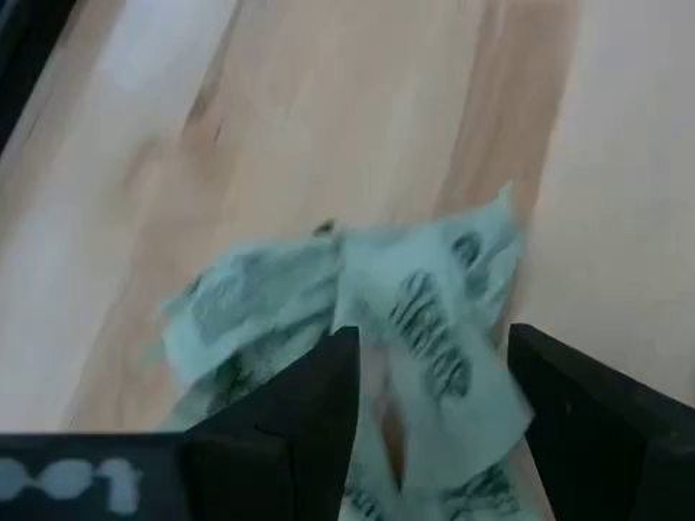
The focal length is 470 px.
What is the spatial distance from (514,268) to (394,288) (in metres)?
0.033

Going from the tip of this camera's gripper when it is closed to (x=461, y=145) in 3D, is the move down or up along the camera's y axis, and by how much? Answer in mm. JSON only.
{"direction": "up", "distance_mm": 54}

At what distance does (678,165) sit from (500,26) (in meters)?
0.069

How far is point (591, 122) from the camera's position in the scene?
0.406ft

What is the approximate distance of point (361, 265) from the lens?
0.120 metres

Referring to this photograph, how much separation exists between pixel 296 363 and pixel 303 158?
9.0 cm

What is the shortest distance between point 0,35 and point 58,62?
20 mm

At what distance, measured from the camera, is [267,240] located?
15.4 cm

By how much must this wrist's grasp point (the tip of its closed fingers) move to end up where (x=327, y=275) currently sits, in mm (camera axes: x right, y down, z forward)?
(-26, -16, 16)

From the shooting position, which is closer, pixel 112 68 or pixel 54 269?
pixel 54 269

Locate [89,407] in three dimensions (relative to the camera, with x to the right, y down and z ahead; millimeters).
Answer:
(-84, 48, 162)

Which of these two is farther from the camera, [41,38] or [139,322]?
[41,38]

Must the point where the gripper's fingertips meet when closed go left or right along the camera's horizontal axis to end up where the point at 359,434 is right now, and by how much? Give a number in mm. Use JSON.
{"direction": "left", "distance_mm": 18}

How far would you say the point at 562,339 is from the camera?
0.364ft

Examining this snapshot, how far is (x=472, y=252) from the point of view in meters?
0.114

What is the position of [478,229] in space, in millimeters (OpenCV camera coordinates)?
(34, -8, 118)

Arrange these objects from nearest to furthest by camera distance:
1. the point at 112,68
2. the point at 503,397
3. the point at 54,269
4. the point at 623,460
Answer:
the point at 623,460 → the point at 503,397 → the point at 54,269 → the point at 112,68

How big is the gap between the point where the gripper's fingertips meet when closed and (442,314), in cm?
0.7

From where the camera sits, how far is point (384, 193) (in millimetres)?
142

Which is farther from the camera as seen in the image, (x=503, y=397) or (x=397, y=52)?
(x=397, y=52)

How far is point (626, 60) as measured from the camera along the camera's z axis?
12.5 cm

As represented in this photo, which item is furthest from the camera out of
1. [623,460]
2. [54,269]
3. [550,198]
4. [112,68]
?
[112,68]

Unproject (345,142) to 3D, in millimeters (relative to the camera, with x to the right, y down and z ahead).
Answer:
(0, -38, 153)

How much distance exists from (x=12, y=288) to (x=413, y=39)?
0.578 ft

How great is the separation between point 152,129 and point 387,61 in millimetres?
96

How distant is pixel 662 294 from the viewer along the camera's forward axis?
0.105 meters

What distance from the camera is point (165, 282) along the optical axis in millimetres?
165
